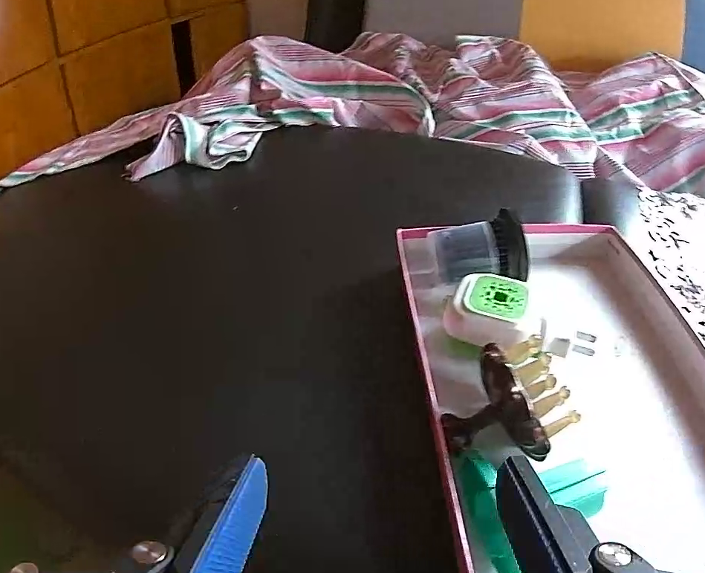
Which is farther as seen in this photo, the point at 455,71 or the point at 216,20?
the point at 216,20

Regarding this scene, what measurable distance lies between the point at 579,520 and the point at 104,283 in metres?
0.40

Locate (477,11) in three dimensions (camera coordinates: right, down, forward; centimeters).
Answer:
(27.2, -64.3, 88.7)

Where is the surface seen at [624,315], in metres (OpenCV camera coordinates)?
(0.202, 0.017, 0.297)

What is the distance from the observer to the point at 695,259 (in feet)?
1.20

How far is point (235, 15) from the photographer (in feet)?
4.12

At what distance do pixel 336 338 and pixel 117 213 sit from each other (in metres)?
0.33

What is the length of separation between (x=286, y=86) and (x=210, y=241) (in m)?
0.38

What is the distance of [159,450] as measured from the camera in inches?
9.35

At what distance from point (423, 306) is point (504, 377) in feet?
0.40

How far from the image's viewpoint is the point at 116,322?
327 mm

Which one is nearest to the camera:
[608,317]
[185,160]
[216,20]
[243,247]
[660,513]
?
[660,513]

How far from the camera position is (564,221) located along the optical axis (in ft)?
1.38

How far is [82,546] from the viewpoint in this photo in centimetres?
18.7

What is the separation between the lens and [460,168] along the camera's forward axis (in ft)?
1.66

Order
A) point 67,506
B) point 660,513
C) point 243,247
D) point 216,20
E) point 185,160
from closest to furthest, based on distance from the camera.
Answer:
point 660,513, point 67,506, point 243,247, point 185,160, point 216,20

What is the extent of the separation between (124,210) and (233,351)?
284 millimetres

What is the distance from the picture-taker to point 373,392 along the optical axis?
26.6 centimetres

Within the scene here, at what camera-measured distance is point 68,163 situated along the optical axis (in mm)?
627

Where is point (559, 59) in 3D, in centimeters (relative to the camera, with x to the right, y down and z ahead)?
(44.8, -52.2, 85.6)

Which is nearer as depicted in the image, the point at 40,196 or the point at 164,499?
the point at 164,499

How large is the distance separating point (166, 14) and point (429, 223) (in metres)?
1.05

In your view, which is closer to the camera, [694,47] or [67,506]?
[67,506]
